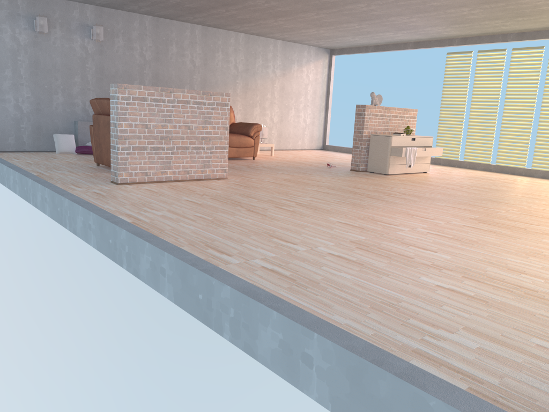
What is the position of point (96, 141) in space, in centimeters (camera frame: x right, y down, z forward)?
(-236, -85, 632)

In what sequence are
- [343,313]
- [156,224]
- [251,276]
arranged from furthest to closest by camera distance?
[156,224]
[251,276]
[343,313]

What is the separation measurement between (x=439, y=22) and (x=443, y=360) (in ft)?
24.4

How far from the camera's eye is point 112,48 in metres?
8.37

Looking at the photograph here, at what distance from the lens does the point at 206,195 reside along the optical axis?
476 cm

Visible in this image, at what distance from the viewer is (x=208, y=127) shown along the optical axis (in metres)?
5.69

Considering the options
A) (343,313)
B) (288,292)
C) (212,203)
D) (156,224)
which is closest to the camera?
(343,313)

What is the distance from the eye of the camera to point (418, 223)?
13.2 feet

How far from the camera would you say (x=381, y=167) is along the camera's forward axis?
743cm

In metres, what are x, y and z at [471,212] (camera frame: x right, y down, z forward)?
(1.92, 0.07, 4.64)

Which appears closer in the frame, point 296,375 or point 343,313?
point 296,375

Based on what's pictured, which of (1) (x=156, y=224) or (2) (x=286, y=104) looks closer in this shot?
(1) (x=156, y=224)

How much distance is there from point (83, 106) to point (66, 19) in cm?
142

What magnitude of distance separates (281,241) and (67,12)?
6.69 meters

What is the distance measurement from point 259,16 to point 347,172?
10.4 feet

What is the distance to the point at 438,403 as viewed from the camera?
123 centimetres

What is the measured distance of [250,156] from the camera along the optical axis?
855cm

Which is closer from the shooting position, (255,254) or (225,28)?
(255,254)

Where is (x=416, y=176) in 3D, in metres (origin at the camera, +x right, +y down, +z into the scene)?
(2.22, -0.46, 7.43)

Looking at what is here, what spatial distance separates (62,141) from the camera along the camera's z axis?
25.7 feet

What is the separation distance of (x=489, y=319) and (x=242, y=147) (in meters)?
6.67

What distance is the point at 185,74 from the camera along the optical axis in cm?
935

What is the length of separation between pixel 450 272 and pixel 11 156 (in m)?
6.70
